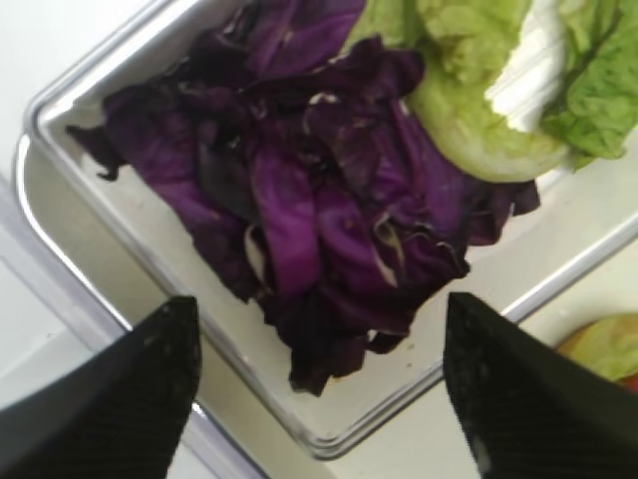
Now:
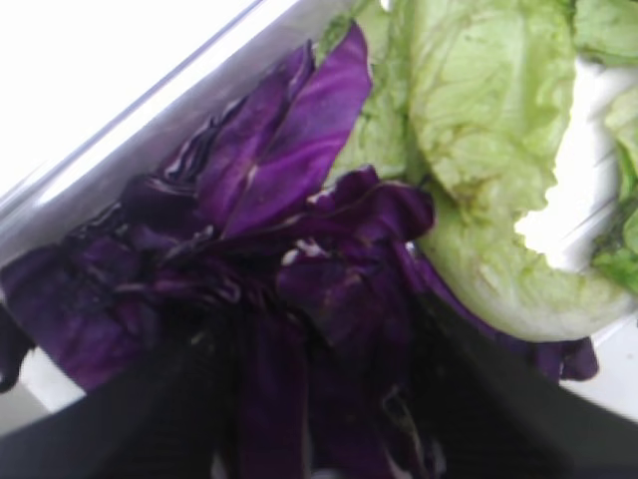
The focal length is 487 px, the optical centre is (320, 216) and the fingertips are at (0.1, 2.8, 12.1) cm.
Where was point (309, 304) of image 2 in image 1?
[327, 135]
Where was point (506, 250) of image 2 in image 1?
[477, 111]
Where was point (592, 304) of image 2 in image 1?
[539, 153]
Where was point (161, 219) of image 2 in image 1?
[218, 73]
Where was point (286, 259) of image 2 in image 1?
[312, 101]
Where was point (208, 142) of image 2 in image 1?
[257, 8]
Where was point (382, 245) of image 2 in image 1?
[381, 104]
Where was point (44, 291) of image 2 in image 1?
[131, 120]
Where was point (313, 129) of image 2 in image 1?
[335, 4]
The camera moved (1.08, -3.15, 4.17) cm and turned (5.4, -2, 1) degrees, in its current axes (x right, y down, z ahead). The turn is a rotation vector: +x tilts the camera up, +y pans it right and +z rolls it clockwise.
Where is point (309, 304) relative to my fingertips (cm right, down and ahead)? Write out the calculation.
Same point in image 1: (327, 135)
Lens distortion: small
Corrected for the turn = (327, 135) rotated by (-5.4, 2, -1) degrees = (343, 181)
Shift in y = 181 - 304 = -123 px
Pixels from centre = 181 - 216 = -35 px
Depth = (focal length × move down - pixels from centre × move ahead) / shift = (487 × (-3.15) - (-35) × 4.17) / (-123) = (-1534.05 - (-145.95)) / (-123) = -1388.1 / (-123) = 11.3 cm
Right of the camera = (x - centre x) × depth / focal length = (309 - 320) × 11.3 / 487 = -0.3 cm
Down from the camera = (y - centre y) × depth / focal length = (304 - 216) × 11.3 / 487 = 2.0 cm
Offset = (right, down, depth) - fingertips = (-0.3, 2.0, 11.3) - (0.1, 2.8, 12.1) = (-0.4, -0.8, -0.8) cm
Would closing now pinch that exact spot? maybe
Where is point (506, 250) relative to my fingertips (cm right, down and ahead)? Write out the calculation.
Same point in image 1: (477, 111)
Lens distortion: small
Corrected for the turn = (477, 111) rotated by (-5.4, 2, -1) degrees = (492, 154)
Shift in y = 154 - 250 = -96 px
Pixels from centre = 154 - 216 = -62 px
Depth = (focal length × move down - pixels from centre × move ahead) / shift = (487 × (-3.15) - (-62) × 4.17) / (-96) = (-1534.05 - (-258.54)) / (-96) = -1275.51 / (-96) = 13.3 cm
Right of the camera = (x - centre x) × depth / focal length = (506 - 320) × 13.3 / 487 = 5.1 cm
Down from the camera = (y - centre y) × depth / focal length = (250 - 216) × 13.3 / 487 = 0.9 cm
Offset = (right, down, depth) - fingertips = (5.1, 0.9, 13.3) - (0.1, 2.8, 12.1) = (5.0, -1.9, 1.2) cm
Would closing now pinch that exact spot? no
